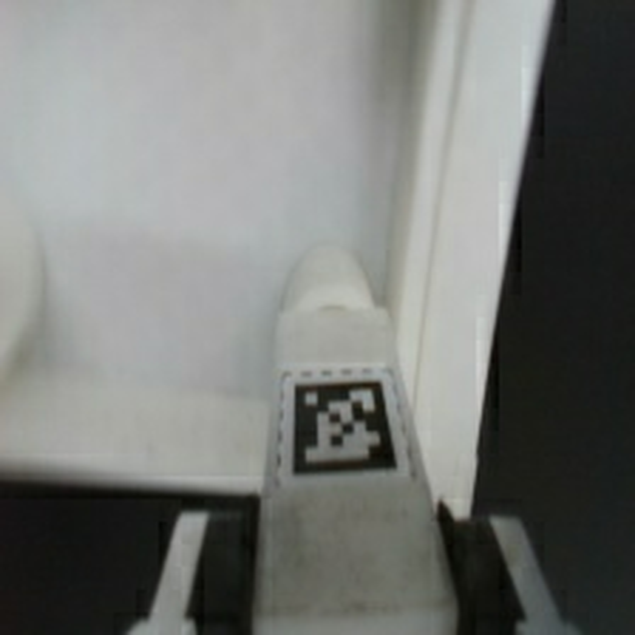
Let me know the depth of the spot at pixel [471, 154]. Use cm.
Maybe 12.1 centimeters.

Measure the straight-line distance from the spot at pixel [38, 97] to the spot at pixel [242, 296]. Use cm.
approx 7.2 centimeters

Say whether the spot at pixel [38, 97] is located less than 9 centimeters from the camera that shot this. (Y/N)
N

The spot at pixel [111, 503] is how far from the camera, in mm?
Roughly 174 millimeters from the viewpoint.

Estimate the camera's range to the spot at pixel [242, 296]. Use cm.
Close to 15.5 centimeters.

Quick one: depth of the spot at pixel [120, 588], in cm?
It's roughly 18.3 centimeters from the lens.

